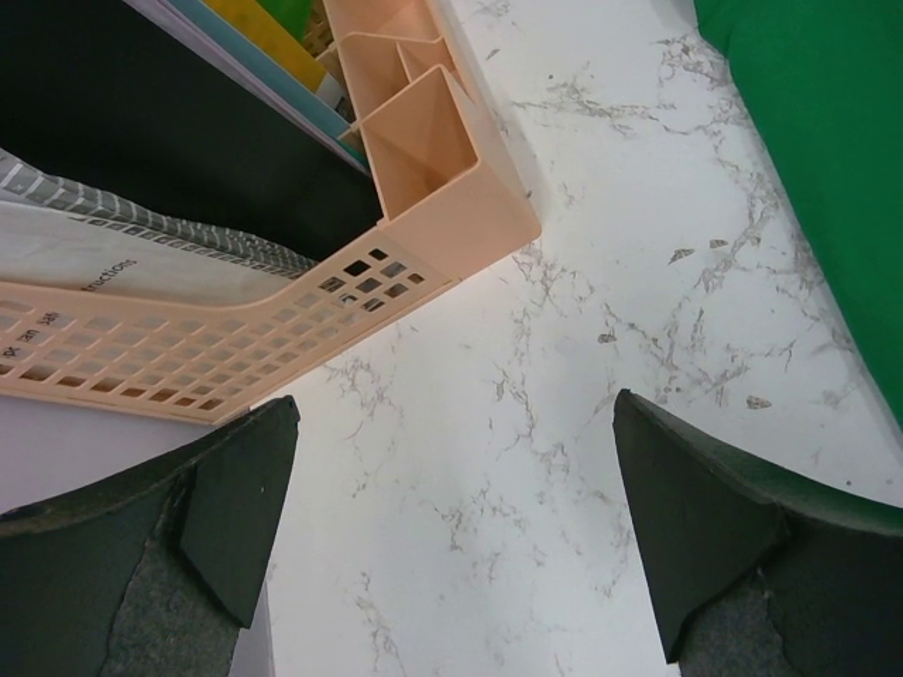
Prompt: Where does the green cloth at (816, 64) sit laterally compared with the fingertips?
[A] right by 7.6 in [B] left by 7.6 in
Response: A

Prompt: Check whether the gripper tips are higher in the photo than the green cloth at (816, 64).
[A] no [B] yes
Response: A

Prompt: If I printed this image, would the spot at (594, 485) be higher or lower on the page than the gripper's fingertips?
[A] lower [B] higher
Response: A

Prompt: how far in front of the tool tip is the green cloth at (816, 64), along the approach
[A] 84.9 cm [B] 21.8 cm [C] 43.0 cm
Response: B

